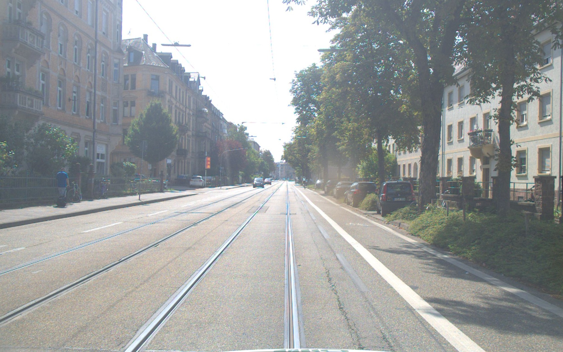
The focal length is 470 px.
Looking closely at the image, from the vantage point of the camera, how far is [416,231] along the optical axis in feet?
46.5

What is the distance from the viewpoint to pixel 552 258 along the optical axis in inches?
305

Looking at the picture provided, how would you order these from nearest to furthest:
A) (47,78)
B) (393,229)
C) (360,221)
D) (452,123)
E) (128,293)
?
(128,293)
(393,229)
(360,221)
(47,78)
(452,123)

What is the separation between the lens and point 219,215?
19247 mm

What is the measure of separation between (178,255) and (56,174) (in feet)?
57.7

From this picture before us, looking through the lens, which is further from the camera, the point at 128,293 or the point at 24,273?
the point at 24,273

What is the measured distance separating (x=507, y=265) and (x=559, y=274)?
54.3 inches

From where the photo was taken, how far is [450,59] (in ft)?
51.9

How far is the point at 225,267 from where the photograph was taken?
8351mm

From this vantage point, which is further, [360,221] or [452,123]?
[452,123]

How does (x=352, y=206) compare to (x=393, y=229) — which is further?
(x=352, y=206)

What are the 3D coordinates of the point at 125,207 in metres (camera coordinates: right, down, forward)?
(-8.29, 1.68, 24.42)

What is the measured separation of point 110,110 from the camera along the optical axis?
45.0m

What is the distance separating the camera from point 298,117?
58.1m

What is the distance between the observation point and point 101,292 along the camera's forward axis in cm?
636

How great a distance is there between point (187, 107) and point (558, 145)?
6197cm

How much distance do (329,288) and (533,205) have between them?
44.0ft

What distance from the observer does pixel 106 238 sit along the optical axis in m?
11.9

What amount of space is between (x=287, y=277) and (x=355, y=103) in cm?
1903

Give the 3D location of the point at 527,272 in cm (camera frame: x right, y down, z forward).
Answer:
(402, 157, 788)

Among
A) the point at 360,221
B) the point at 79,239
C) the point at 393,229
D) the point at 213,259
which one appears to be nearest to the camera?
the point at 213,259

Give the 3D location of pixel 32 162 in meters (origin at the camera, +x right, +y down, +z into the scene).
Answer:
(-14.14, -0.56, 26.37)

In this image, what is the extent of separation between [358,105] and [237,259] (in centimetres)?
1750
